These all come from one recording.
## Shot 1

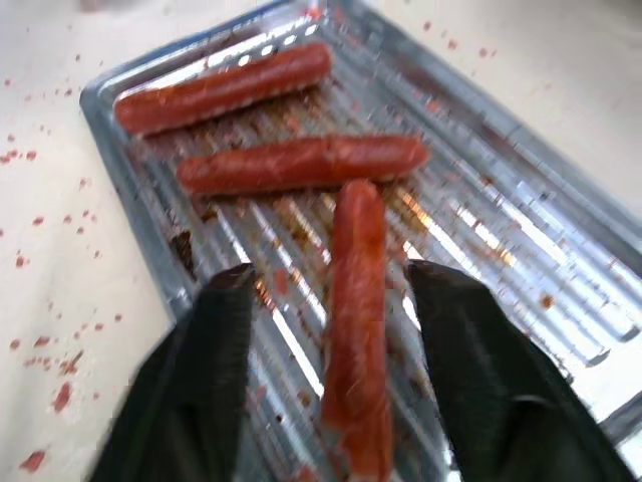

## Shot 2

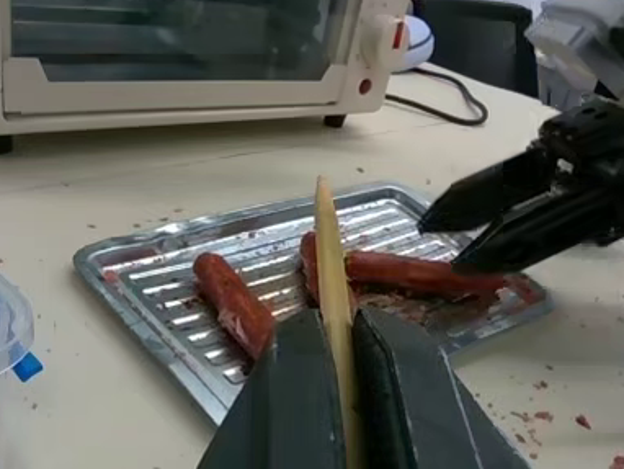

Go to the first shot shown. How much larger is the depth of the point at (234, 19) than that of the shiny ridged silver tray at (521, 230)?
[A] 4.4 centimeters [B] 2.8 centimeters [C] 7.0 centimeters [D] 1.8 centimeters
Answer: C
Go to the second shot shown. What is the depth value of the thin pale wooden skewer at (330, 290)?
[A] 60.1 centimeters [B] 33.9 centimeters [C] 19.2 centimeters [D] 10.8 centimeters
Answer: D
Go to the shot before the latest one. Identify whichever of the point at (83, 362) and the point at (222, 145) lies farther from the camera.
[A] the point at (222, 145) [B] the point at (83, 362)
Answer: A
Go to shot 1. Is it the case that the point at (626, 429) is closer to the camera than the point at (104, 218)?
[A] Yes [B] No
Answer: A
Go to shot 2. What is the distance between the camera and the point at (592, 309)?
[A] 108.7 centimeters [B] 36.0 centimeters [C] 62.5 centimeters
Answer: B
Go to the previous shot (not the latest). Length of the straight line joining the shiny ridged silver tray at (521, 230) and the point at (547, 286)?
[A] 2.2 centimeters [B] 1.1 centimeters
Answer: A
